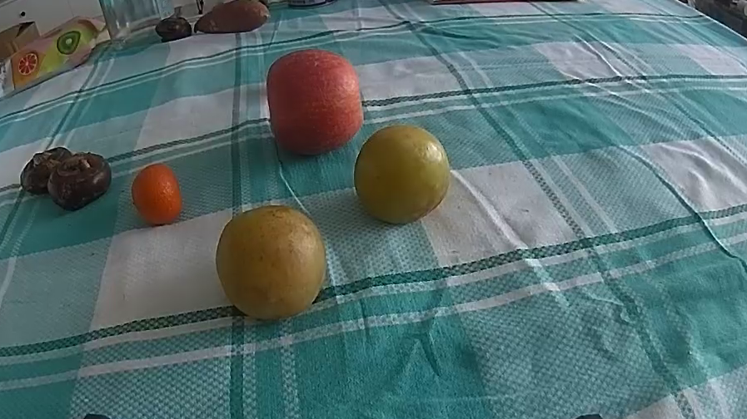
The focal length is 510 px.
the apple at pixel <314, 101> measured width (m) ... 0.055
the apple at pixel <314, 101> observed depth (m) ... 0.284
